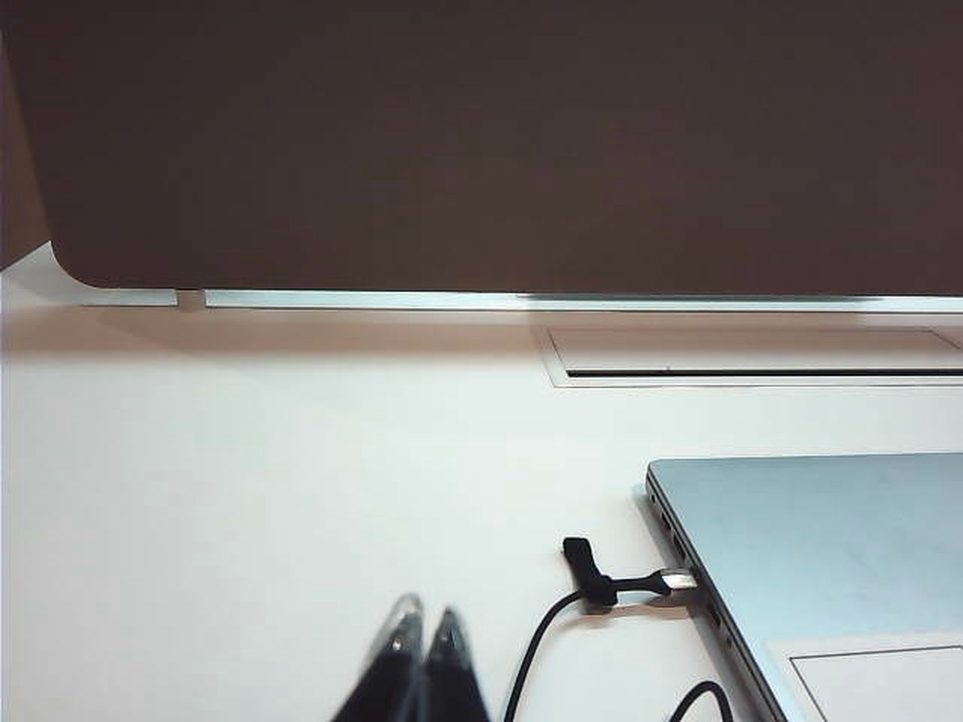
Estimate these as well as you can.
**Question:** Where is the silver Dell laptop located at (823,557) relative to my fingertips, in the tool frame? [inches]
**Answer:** right by 6.5, down by 6.3, forward by 7.0

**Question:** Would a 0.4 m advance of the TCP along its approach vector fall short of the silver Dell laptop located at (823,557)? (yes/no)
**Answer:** no

